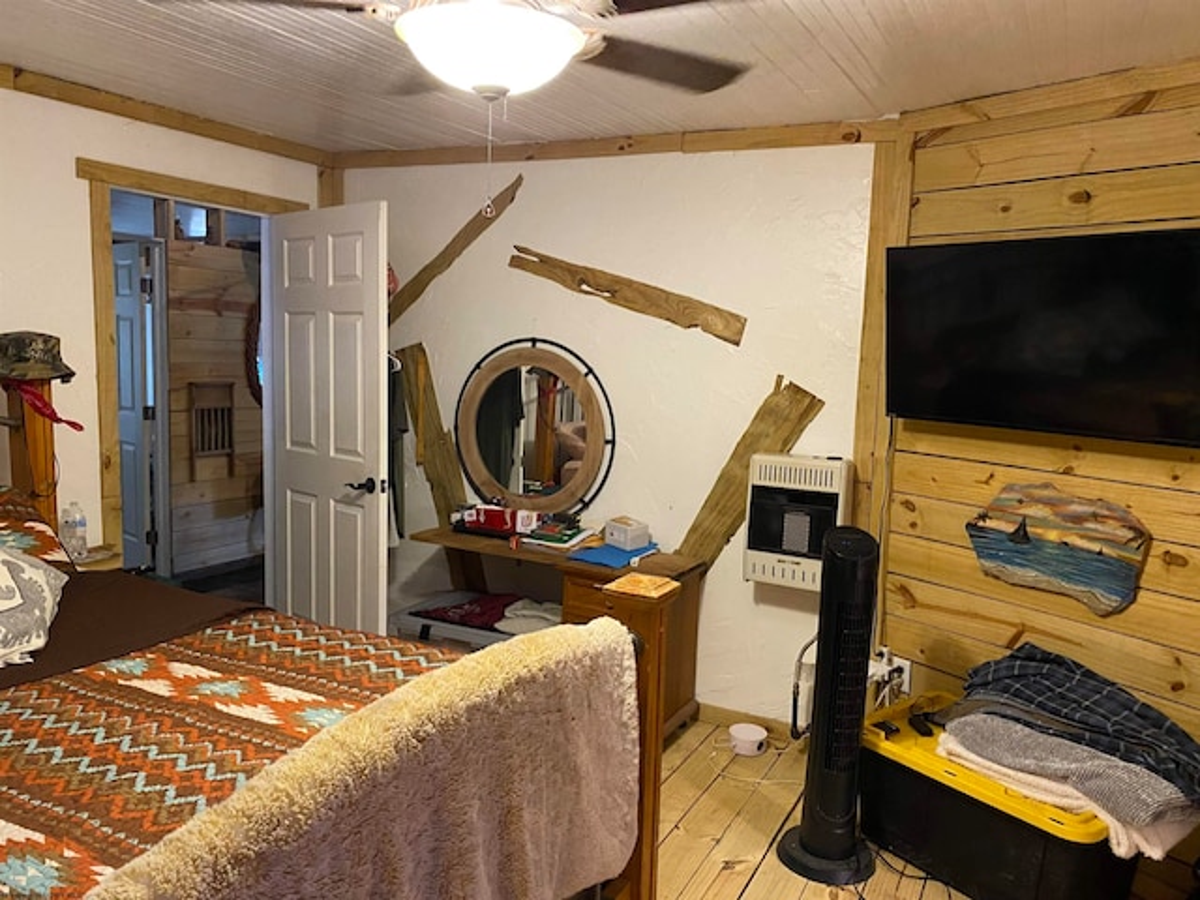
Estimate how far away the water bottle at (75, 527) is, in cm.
303.5
